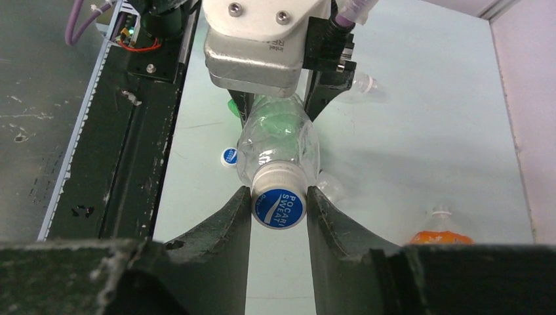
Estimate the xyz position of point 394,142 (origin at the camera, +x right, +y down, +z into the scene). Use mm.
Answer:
(219, -30, 540)

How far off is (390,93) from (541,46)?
37.5 centimetres

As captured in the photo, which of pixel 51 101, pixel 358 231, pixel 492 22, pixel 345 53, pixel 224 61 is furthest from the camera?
pixel 492 22

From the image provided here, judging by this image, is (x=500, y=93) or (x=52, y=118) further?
(x=500, y=93)

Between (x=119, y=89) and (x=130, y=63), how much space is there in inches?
1.92

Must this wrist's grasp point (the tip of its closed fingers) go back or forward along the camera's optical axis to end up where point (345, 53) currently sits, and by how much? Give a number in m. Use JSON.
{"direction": "forward", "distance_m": 0.021}

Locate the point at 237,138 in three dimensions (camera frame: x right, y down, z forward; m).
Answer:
(-0.071, -0.032, 0.463)

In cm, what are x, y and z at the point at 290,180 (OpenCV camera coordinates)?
(0.5, 1.1, 14.5)

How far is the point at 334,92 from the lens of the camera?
195mm

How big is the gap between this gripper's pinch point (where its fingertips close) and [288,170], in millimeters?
12

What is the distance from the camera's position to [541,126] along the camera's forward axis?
0.596 metres

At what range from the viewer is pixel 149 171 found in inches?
16.26

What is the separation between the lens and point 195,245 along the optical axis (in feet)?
0.247

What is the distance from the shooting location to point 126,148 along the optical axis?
413 millimetres

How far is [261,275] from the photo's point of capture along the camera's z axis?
41.2 cm

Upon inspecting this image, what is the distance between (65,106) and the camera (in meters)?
0.409

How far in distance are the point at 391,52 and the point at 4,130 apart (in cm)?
68.4

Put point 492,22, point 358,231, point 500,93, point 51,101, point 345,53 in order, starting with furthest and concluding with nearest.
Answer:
point 492,22 > point 500,93 > point 51,101 > point 345,53 > point 358,231

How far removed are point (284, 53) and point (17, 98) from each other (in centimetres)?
47.0

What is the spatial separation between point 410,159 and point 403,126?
0.218 feet

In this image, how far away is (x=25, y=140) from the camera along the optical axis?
38.3 cm

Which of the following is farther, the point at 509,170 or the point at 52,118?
the point at 509,170

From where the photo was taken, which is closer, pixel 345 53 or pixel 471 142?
pixel 345 53

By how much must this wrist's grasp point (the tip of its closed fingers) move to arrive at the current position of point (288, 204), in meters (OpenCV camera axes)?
(0.005, 0.006, -0.006)

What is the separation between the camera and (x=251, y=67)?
0.117 metres

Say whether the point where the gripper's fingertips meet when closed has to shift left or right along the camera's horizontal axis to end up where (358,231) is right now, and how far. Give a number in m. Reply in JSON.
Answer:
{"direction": "right", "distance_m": 0.025}

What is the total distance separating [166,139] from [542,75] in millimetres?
780
